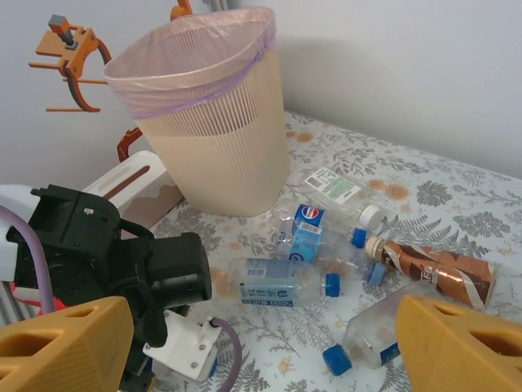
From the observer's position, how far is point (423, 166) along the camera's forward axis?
2.019 feet

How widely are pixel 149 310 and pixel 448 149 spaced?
2.112ft

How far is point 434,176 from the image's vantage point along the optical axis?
1.940 feet

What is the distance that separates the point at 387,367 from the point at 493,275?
0.559 ft

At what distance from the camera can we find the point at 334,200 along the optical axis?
54.7cm

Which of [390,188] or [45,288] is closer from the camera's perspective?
[45,288]

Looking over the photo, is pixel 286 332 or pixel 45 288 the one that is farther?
pixel 286 332

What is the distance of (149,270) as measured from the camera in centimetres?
28.3

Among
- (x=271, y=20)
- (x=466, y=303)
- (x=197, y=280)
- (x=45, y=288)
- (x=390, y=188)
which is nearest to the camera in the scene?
(x=45, y=288)

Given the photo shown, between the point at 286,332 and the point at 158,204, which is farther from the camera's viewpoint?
the point at 158,204

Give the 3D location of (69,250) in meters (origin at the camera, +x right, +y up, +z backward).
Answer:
(-0.145, -0.042, -0.241)

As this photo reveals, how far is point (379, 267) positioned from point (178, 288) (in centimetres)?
29.1

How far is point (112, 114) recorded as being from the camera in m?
0.723

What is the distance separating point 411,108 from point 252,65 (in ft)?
1.287

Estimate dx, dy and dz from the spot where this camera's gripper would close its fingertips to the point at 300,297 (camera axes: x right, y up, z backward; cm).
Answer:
(5.2, -10.7, -35.2)

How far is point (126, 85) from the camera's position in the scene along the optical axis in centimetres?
43.6

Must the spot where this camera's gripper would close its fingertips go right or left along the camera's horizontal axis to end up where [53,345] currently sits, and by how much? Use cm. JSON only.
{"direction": "left", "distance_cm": 4.3}

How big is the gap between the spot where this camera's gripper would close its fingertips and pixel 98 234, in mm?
214

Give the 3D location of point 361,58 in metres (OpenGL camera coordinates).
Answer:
(0.210, 0.287, -0.672)

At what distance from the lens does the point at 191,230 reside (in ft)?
2.059

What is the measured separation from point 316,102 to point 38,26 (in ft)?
1.998

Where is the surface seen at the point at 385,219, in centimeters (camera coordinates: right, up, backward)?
(21.1, -4.1, -54.8)

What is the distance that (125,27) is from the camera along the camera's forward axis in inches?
26.49

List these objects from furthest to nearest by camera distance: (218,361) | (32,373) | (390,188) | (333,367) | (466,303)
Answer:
(390,188) → (218,361) → (466,303) → (333,367) → (32,373)

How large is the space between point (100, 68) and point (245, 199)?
42.0 centimetres

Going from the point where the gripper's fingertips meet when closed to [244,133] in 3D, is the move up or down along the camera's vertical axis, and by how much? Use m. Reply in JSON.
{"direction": "up", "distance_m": 0.128}

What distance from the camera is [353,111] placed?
772mm
